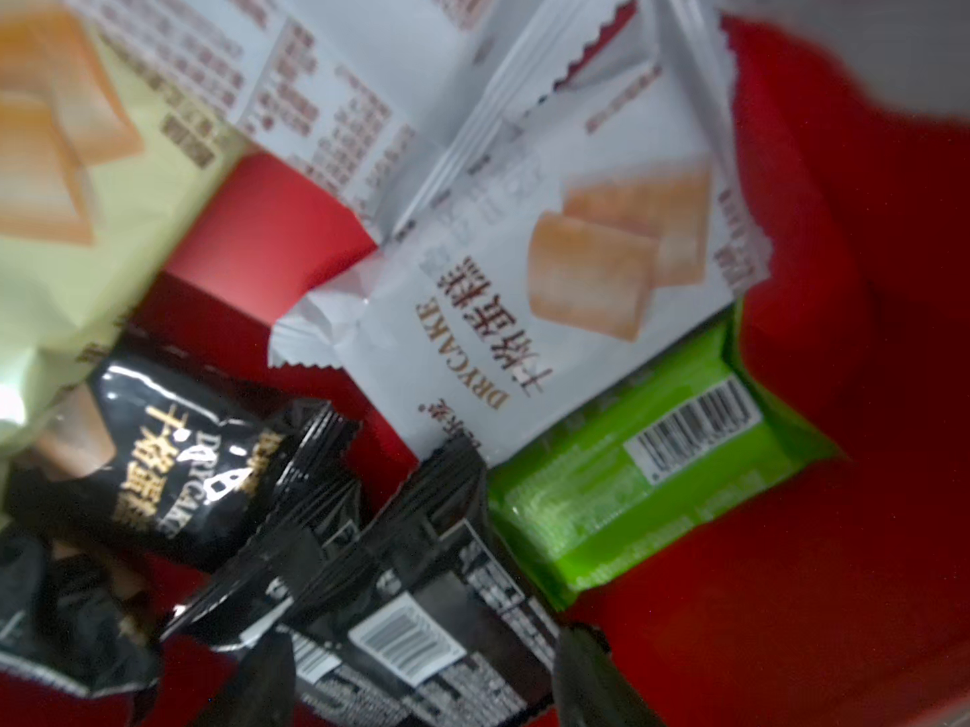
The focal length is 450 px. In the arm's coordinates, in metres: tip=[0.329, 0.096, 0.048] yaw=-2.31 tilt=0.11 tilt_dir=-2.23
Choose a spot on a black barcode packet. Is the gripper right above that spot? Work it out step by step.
Black barcode packet: at (417, 662)
Spot straight below the gripper: (423, 636)
Gap right in the picture ≈ -0.001 m
Gap up in the picture ≈ -0.008 m
Picture right, in the arm's axes = (cos(yaw), sin(yaw)) = (cos(-2.31), sin(-2.31)) = (-0.674, -0.739)
Picture up, in the arm's axes = (-sin(yaw), cos(yaw)) = (0.739, -0.674)
Move = gap right * picture right + gap up * picture up = -0.001 * (-0.674, -0.739) + (-0.008) * (0.739, -0.674) = (-0.005, 0.006) m
New position = tip + move = (0.329, 0.096) + (-0.005, 0.006) = (0.324, 0.102) m
Distance to move = sqrt((-0.005)^2 + 0.006^2) = 0.008 m
Lined up (within 0.02 m)? 0.008 < 0.02, so yes
